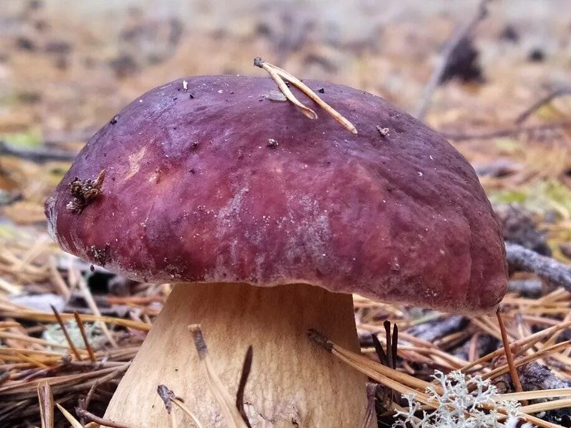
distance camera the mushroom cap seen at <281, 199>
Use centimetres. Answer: Roughly 19.4 cm
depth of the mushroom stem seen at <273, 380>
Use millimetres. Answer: Roughly 220 mm
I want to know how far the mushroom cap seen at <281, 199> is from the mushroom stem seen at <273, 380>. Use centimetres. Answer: Roughly 4.8 cm
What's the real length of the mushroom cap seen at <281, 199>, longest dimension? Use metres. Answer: Roughly 0.093 m
